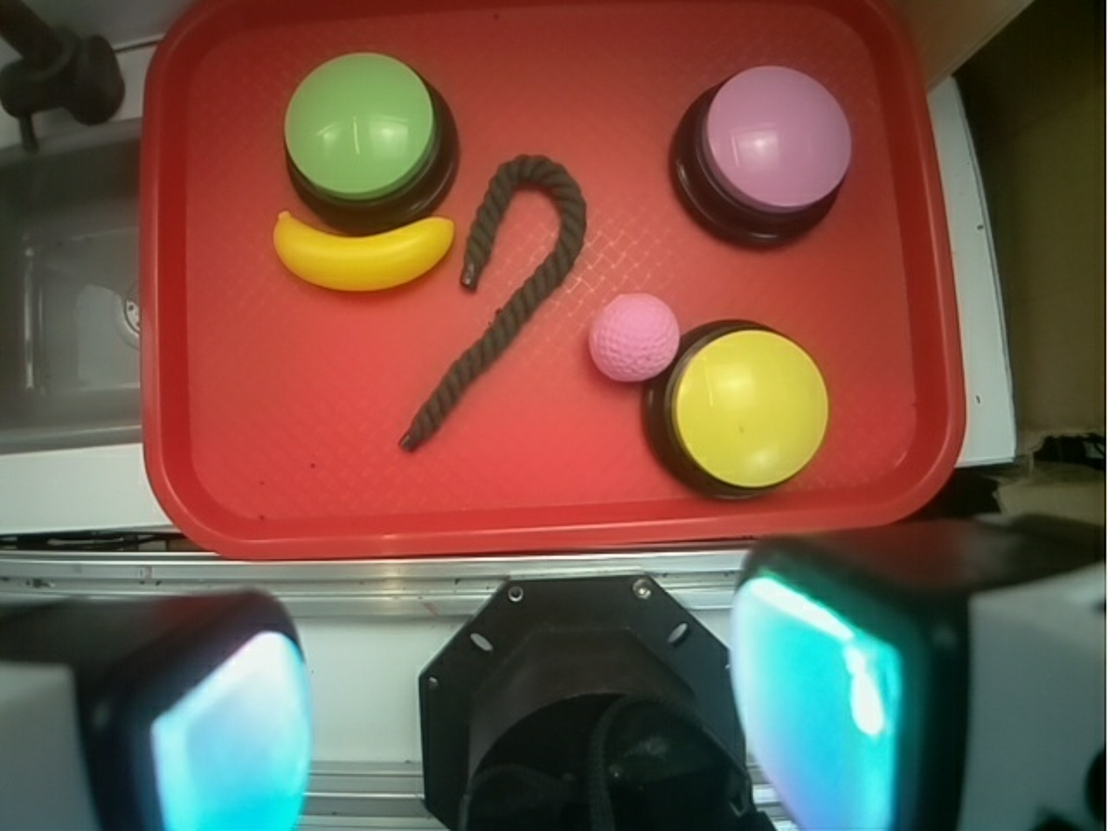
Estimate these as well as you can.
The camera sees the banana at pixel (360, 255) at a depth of 26.2 centimetres.
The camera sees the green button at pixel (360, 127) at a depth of 24.9 centimetres.
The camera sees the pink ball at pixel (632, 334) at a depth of 25.4 centimetres.
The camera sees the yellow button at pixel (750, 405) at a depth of 25.3 centimetres.
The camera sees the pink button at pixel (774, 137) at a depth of 25.3 centimetres.
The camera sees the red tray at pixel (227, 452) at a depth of 28.5 centimetres.
